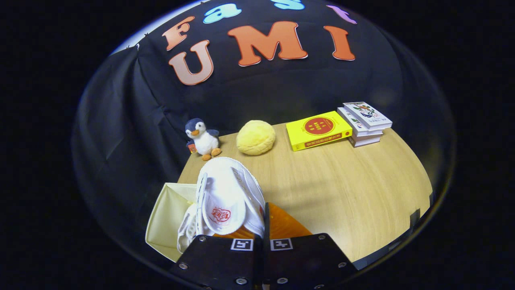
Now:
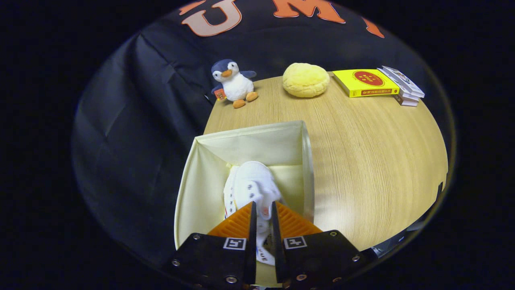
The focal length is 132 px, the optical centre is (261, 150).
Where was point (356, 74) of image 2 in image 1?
[307, 123]
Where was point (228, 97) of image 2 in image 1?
[198, 151]
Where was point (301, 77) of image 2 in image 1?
[246, 139]
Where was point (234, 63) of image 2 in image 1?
[201, 123]
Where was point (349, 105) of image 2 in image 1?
[290, 159]
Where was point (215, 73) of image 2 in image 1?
[186, 131]
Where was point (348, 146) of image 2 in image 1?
[276, 197]
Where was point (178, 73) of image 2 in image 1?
[166, 117]
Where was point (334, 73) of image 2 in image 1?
[287, 126]
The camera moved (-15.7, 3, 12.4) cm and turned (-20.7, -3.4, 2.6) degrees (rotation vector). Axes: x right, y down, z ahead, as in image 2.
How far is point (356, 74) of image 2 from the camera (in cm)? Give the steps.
In image 1: (307, 123)
Lens distortion: too large to triangulate
Depth by eye ≈ 34.1 cm
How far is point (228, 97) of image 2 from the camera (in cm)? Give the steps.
In image 1: (198, 151)
Lens distortion: too large to triangulate
Depth by eye ≈ 44.8 cm
